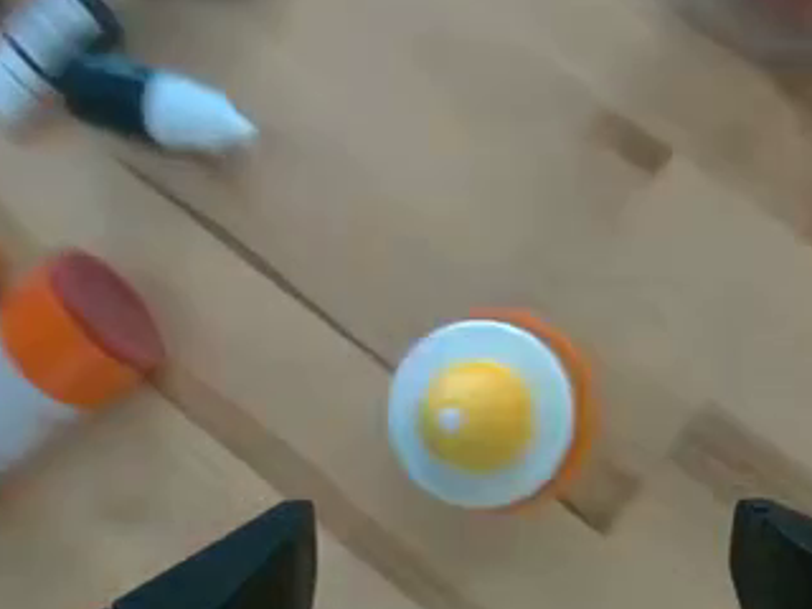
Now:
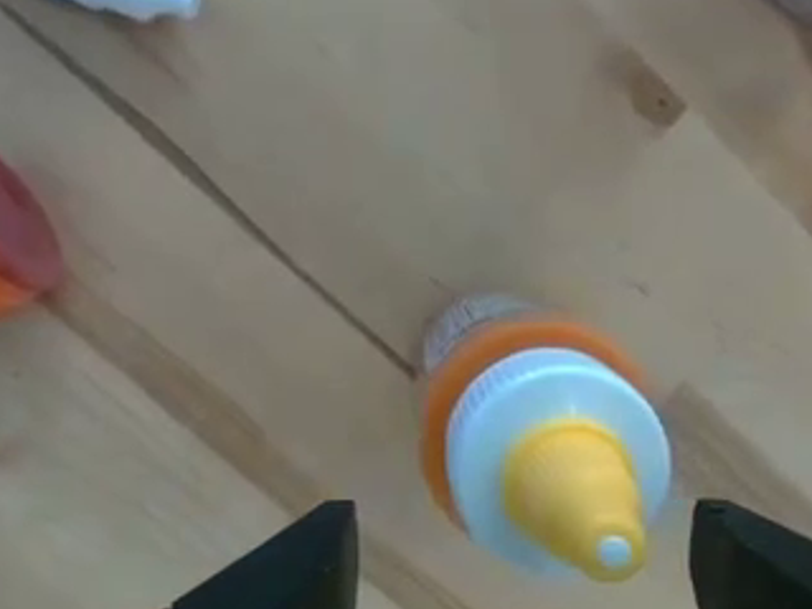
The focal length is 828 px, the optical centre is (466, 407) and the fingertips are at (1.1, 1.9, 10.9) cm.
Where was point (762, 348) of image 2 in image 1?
[782, 361]
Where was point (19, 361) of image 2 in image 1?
[132, 431]
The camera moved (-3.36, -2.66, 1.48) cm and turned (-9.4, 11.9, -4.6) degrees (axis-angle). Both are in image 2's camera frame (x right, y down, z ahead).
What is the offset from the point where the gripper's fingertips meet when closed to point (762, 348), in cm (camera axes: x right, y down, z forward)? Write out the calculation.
Same point in image 1: (782, 361)
Lens distortion: small
With the camera's turn undone = (782, 361) rotated by (9.4, -11.9, 4.6) degrees = (609, 246)
Parallax in x = 609 - 762 = -153 px
Pixels from centre = 609 - 466 = 143 px
Depth = (focal length * move right - pixels from centre * move ahead) / parallax = (828 * (-3.36) - 143 * 1.48) / (-153) = (-2782.08 - 211.64) / (-153) = -2993.72 / (-153) = 19.6 cm
Right of the camera = (x - centre x) * depth / focal length = (762 - 466) * 19.6 / 828 = 7.0 cm
Down from the camera = (y - centre y) * depth / focal length = (348 - 407) * 19.6 / 828 = -1.4 cm
From the fingertips = (right, down, depth) - fingertips = (7.0, -1.4, 19.6) - (1.1, 1.9, 10.9) = (5.9, -3.3, 8.7) cm
If I closed now, would that point be between the fingertips? no
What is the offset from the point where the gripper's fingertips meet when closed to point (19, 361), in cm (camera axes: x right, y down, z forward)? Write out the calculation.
Same point in image 1: (132, 431)
Lens distortion: small
With the camera's turn undone = (132, 431) rotated by (9.4, -11.9, 4.6) degrees = (-91, 251)
Parallax in x = -91 - 19 = -110 px
Pixels from centre = -91 - 466 = -557 px
Depth = (focal length * move right - pixels from centre * move ahead) / parallax = (828 * (-3.36) - (-557) * 1.48) / (-110) = (-2782.08 - (-824.36)) / (-110) = -1957.72 / (-110) = 17.8 cm
Right of the camera = (x - centre x) * depth / focal length = (19 - 466) * 17.8 / 828 = -9.6 cm
Down from the camera = (y - centre y) * depth / focal length = (361 - 407) * 17.8 / 828 = -1.0 cm
From the fingertips = (right, down, depth) - fingertips = (-9.6, -1.0, 17.8) - (1.1, 1.9, 10.9) = (-10.7, -2.9, 6.9) cm
If I closed now, would that point be between the fingertips? no
